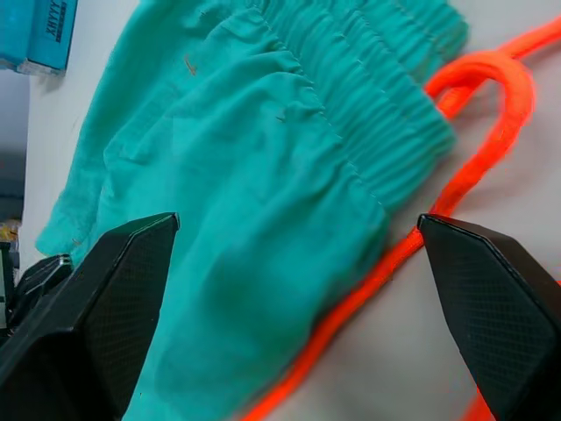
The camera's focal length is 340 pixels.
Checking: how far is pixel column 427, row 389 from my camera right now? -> About 8.9 cm from the camera.
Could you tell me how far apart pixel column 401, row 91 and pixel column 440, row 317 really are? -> 6.2 cm
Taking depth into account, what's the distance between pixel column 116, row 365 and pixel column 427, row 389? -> Roughly 7.6 cm in a straight line.
